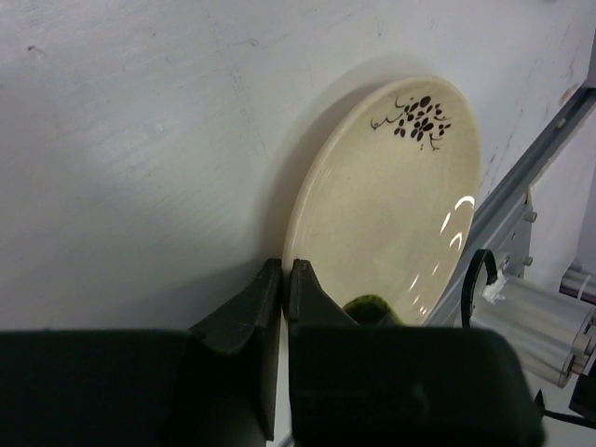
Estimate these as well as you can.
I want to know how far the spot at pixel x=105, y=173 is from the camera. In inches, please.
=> ~3.7in
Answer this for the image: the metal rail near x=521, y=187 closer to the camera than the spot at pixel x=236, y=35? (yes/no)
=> no
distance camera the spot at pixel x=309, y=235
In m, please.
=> ~0.152m
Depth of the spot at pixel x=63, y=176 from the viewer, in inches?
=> ~3.5in
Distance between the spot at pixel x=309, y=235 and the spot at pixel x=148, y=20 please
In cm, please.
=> ~9.3cm
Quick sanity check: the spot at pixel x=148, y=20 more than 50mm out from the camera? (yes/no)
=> yes
